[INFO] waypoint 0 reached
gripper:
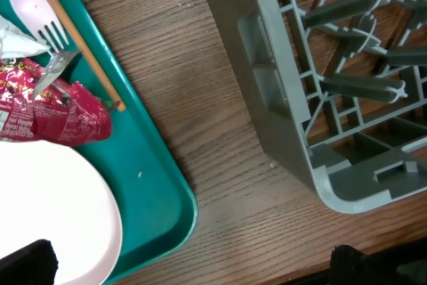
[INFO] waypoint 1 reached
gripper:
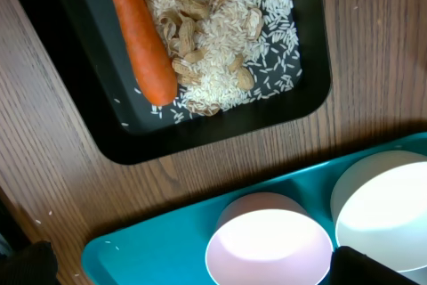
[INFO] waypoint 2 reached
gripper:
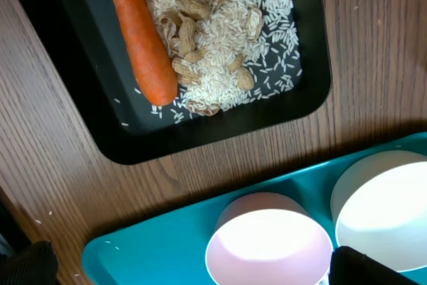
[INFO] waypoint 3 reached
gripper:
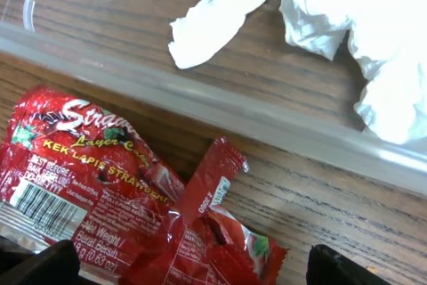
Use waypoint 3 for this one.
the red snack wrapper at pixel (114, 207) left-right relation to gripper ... left
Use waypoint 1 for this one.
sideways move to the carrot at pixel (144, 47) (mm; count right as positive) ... -36
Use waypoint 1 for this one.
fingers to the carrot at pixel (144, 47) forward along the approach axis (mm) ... 155
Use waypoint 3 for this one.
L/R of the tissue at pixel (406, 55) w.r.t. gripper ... right
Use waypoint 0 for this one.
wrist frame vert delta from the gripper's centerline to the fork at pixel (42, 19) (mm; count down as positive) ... -68
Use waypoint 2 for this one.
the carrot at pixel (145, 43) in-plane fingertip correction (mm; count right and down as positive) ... (-35, -52)
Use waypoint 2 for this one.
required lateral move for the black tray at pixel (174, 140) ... left
